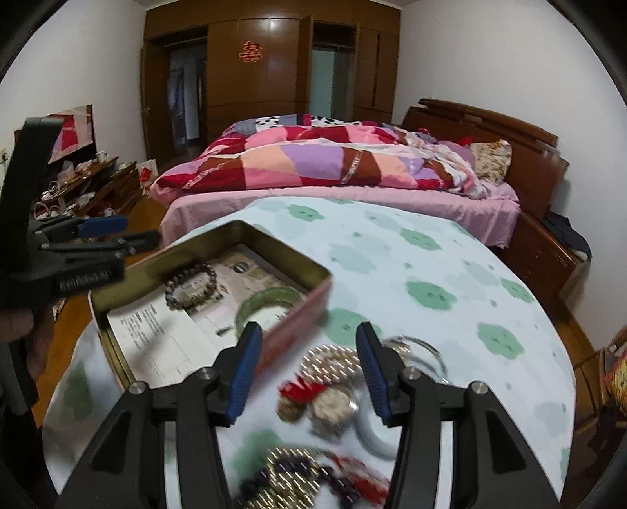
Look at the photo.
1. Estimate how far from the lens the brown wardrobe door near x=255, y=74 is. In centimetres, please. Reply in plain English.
I'd say 229.8 centimetres.
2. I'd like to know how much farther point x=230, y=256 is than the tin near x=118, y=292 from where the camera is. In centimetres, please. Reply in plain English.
I'd say 10.4 centimetres.
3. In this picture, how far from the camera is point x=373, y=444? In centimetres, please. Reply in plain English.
Maybe 12.8 centimetres.
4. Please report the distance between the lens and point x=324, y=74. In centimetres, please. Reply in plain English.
Somewhere near 294.9 centimetres.
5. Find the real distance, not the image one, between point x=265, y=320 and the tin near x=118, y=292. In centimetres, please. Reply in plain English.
roughly 15.7 centimetres
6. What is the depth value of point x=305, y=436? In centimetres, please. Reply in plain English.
About 14.1 centimetres.
